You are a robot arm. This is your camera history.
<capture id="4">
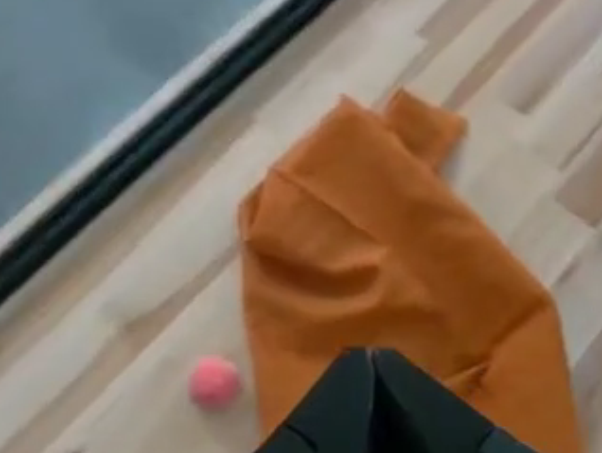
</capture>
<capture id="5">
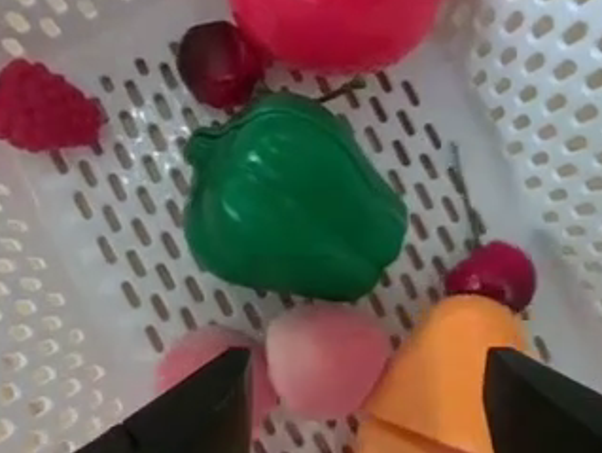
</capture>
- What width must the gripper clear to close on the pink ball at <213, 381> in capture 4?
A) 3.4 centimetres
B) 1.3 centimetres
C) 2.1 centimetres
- A)
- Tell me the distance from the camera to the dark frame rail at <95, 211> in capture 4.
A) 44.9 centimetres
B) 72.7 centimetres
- A)
